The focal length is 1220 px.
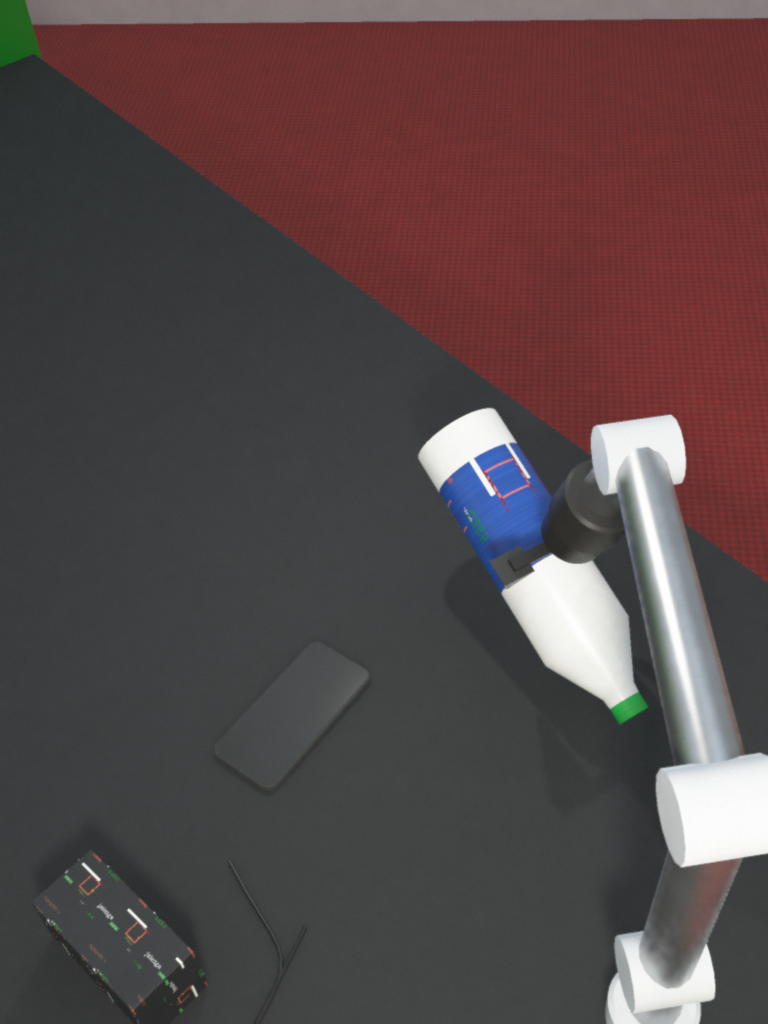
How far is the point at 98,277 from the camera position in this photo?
5.443 feet

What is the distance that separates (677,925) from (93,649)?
0.680 m

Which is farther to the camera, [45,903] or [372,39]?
[372,39]

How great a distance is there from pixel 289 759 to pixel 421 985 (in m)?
0.239

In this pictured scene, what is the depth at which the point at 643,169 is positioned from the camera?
306.1cm

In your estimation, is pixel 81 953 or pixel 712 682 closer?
pixel 712 682

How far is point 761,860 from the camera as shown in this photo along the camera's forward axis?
1.040 meters

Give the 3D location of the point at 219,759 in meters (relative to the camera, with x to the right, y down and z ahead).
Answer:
(-0.153, 0.231, 1.138)

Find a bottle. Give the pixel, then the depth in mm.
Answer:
(556, 588), 1089 mm

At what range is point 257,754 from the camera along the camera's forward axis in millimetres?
1132

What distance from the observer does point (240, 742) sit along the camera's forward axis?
1.142 m

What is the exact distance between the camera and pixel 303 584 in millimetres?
1275

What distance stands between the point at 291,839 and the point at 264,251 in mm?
881

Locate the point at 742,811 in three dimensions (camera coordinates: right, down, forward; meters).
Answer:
(0.191, 0.160, 0.653)

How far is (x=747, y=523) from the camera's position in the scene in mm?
2262

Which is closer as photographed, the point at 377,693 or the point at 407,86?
the point at 377,693

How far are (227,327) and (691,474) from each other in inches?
44.42

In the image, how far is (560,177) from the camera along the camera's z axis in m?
3.061
